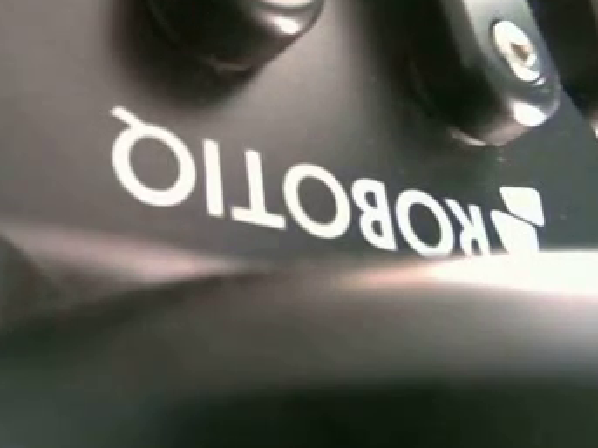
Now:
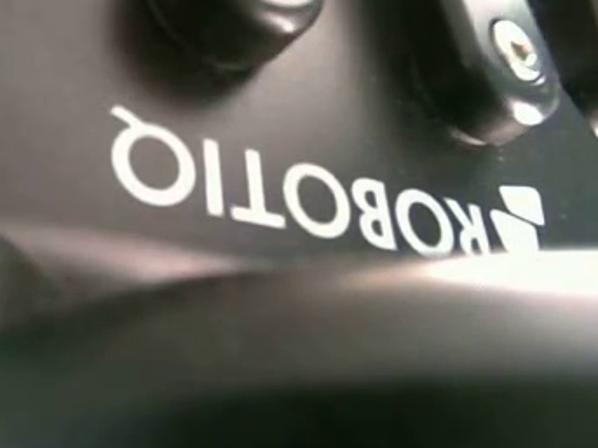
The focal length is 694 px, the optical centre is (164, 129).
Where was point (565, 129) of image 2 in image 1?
on the gripper
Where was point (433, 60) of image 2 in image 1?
on the gripper
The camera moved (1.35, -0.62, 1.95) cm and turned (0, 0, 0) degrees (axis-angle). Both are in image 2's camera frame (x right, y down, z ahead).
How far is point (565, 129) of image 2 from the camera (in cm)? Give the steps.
Same point in image 1: it moves with the camera, so can't triangulate
Estimated depth ≈ 10.1 cm
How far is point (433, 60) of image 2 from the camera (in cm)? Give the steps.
Same point in image 1: it moves with the camera, so can't triangulate
Estimated depth ≈ 9.0 cm
